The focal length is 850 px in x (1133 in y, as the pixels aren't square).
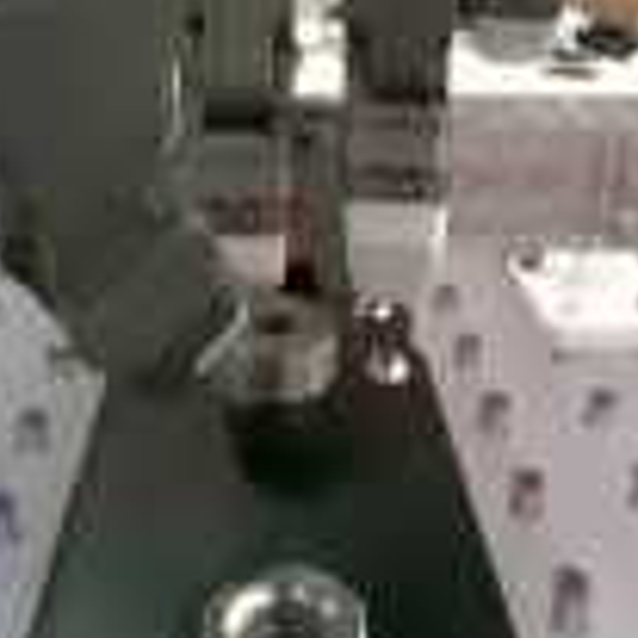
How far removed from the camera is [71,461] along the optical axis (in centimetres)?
16.9

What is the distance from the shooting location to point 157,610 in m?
0.123

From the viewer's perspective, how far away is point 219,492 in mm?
145

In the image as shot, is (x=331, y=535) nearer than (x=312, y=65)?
Yes

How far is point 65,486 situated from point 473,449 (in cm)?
7.9

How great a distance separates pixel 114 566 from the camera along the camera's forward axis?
0.427 feet

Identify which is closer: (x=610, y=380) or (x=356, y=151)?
(x=356, y=151)

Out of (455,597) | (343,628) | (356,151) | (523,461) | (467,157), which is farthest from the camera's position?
(467,157)

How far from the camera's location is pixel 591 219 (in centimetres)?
28.0

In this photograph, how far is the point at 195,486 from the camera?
14.6 centimetres

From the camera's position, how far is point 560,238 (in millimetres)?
264

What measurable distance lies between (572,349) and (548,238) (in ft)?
0.222

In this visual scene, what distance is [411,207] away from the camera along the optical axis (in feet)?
0.495

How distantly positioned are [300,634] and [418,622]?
2.7cm

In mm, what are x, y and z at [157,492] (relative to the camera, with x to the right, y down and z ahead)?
(-26, 21, 145)

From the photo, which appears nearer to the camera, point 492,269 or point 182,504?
point 182,504

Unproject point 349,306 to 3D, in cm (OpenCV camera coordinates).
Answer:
(0.7, -0.3, 20.4)

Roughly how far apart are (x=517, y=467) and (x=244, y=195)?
0.217 feet

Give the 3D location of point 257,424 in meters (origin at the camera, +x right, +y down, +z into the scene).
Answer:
(-0.011, 0.014, 0.162)

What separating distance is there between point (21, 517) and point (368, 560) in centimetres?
6.4

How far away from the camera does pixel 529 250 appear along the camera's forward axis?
0.769ft

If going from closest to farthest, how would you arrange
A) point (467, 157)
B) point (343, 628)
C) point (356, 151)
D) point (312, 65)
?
point (343, 628), point (356, 151), point (467, 157), point (312, 65)
